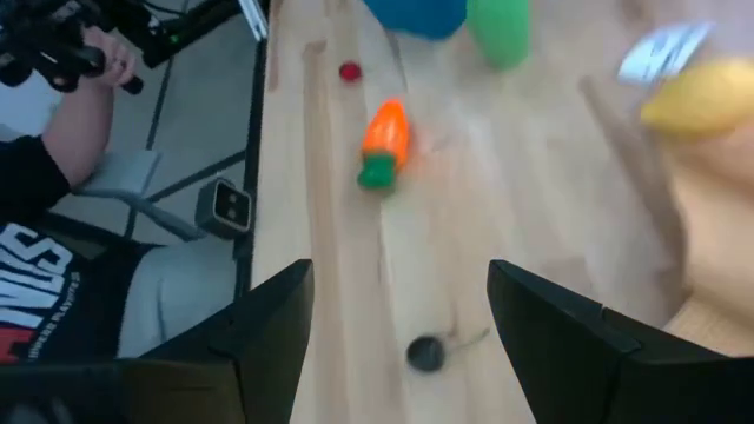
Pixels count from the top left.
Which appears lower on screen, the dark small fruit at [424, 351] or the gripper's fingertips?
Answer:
the dark small fruit at [424, 351]
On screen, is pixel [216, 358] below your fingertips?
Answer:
yes
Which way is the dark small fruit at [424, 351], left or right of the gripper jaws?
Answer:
right
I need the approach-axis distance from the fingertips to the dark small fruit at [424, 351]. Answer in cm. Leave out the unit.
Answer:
10.2
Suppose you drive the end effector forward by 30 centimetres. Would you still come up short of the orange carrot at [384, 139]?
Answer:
no
